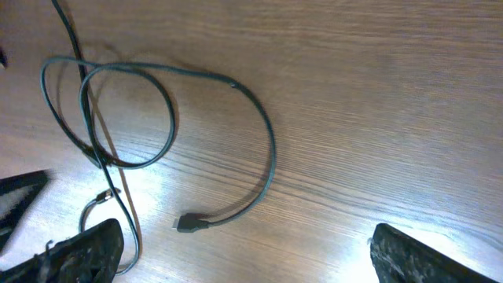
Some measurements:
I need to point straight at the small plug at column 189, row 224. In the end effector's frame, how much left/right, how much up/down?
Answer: 3.1 inches to the left; 6.7 inches down
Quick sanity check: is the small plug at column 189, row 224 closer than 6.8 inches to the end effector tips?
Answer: no
